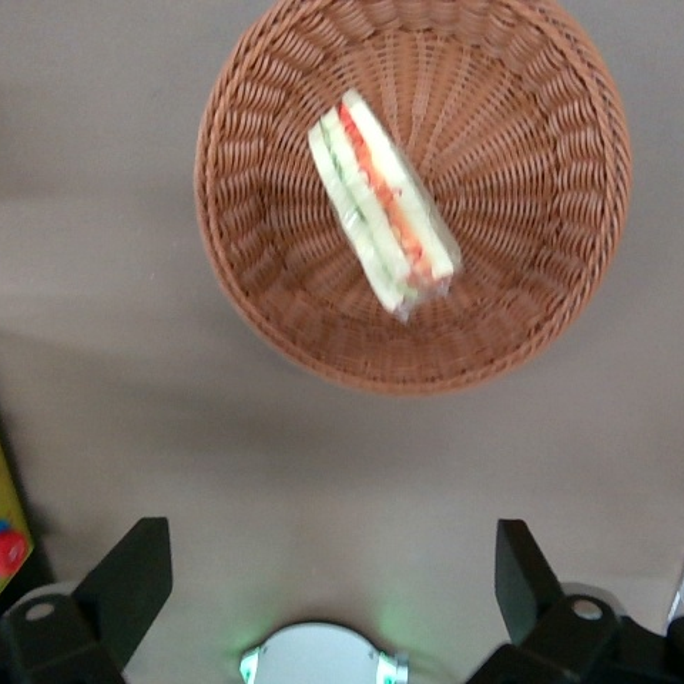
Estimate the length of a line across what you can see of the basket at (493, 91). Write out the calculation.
Actual size ≈ 28.9 cm
Opposite edges: (197, 197), (627, 197)
Size in pixels = 627 - 197 = 430 px
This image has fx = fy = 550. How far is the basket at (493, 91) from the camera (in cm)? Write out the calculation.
Distance = focal length · actual size / size in pixels = 550 · 28.9 / 430 = 37.0 cm
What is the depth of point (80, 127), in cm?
41.1
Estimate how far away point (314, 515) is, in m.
0.571
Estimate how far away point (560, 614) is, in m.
0.103
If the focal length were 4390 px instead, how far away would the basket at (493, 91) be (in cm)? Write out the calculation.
Distance = focal length · actual size / size in pixels = 4390 · 28.9 / 430 = 295.0 cm
